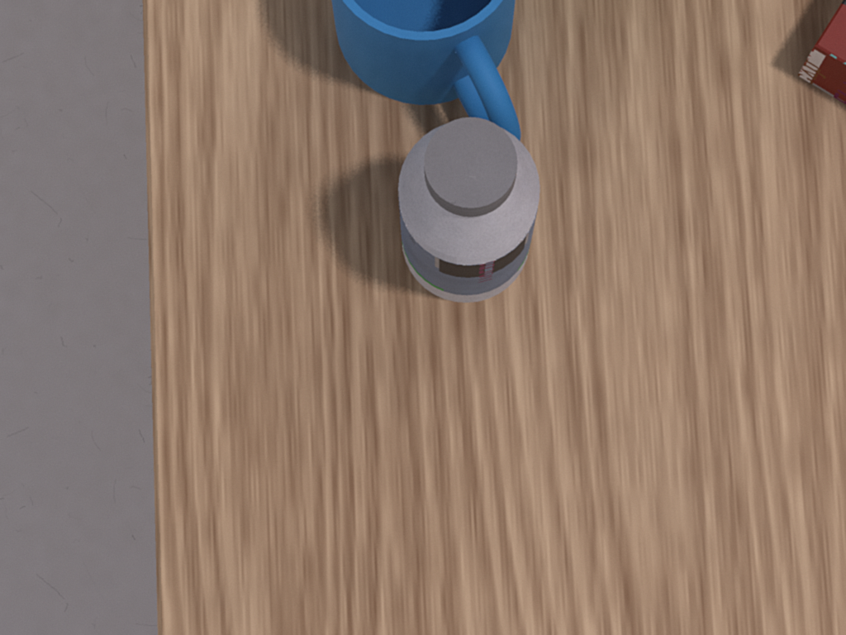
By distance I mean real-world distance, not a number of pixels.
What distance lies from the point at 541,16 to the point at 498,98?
0.290 ft

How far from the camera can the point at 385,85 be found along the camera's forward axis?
816 millimetres

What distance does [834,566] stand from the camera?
79.8cm

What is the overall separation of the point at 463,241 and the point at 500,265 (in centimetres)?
3.7

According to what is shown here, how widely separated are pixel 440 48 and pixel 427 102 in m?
0.067

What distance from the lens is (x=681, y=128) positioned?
82.8cm

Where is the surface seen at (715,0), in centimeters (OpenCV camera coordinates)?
(11.1, -12.1, 83.7)

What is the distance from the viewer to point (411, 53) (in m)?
0.766

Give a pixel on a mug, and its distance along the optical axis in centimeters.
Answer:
(431,54), 76.6 centimeters

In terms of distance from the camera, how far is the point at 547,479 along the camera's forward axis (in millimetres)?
805

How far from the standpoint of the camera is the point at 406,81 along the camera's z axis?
80.1 centimetres

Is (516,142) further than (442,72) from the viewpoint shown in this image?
No

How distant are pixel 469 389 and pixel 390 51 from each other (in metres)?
0.129

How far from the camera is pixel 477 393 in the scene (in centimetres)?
81.0

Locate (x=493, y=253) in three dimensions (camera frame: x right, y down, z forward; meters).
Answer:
(0.024, -0.021, 0.736)

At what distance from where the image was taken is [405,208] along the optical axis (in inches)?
29.02

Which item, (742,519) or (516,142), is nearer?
(516,142)

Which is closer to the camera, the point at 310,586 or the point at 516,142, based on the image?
the point at 516,142
